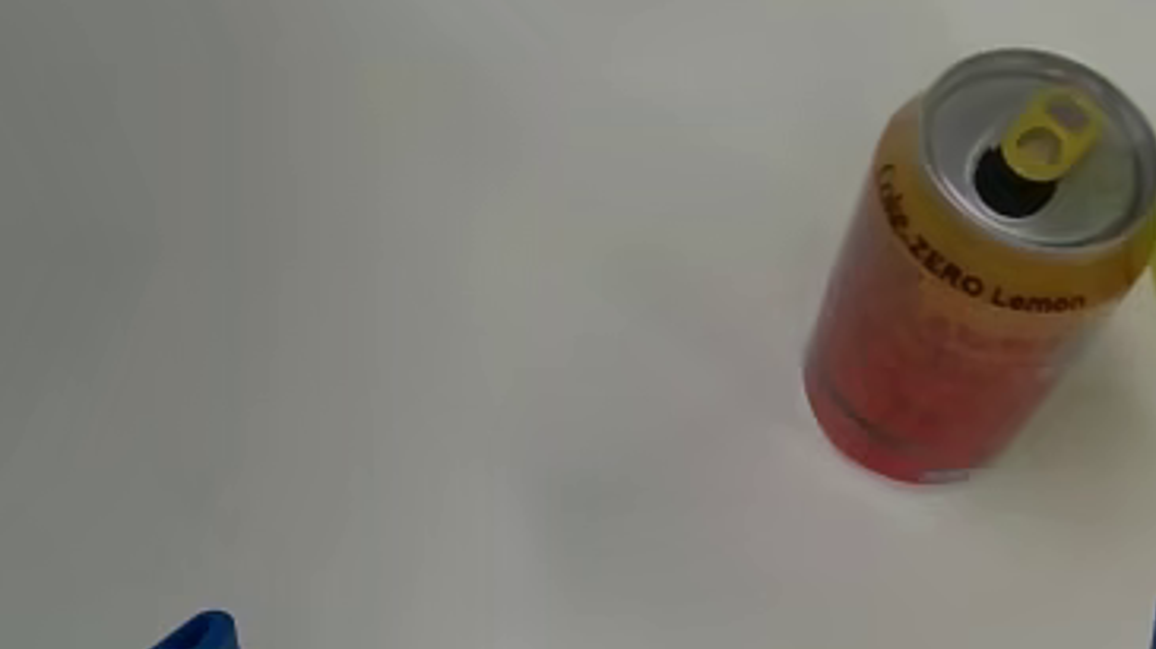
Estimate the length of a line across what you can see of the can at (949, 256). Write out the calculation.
Actual span ≈ 6.0 cm
Endpoints: (853, 222), (1103, 313)
Apparent span = √((1103 − 853)² + (313 − 222)²) = 266 px
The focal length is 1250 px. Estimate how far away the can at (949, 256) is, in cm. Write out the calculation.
Depth = focal length × actual span ÷ apparent span = 1250 × 6.0 ÷ 266 = 28.2 cm
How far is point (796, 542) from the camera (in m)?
0.34
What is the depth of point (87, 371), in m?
0.34
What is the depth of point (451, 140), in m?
0.40
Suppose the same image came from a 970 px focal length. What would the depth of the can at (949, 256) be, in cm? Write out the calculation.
Depth = focal length × actual span ÷ apparent span = 970 × 6.0 ÷ 266 = 21.9 cm
